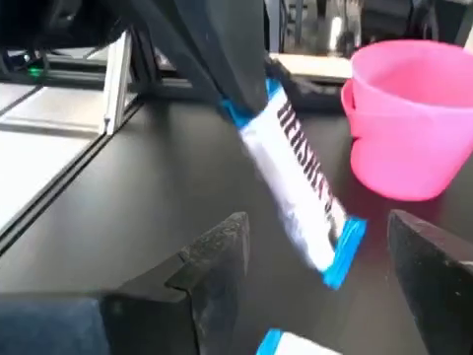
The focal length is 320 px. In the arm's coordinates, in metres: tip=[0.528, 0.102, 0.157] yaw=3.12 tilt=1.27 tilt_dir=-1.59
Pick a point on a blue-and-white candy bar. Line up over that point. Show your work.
Blue-and-white candy bar: at (298, 192)
Where the gripper would land: below the image
Error right in the image ≈ -0.006 m
Error up in the image ≈ 0.017 m
Image right, in the arm's axes = (cos(yaw), sin(yaw)) = (cos(3.12), sin(3.12)) = (-1.000, 0.022)
Image up, in the arm's axes = (-sin(yaw), cos(yaw)) = (-0.022, -1.000)
Move = error right · image right + error up · image up = -0.006 · (-1.000, 0.022) + 0.017 · (-0.022, -1.000) = (0.006, -0.017) m
Goal = tip + move = (0.528, 0.102) + (0.006, -0.017) = (0.534, 0.085) m
Distance to move = √(0.006² + (-0.017)²) = 0.018 m
Lined up before moving (within 0.02 m)? 0.018 < 0.02, so yes
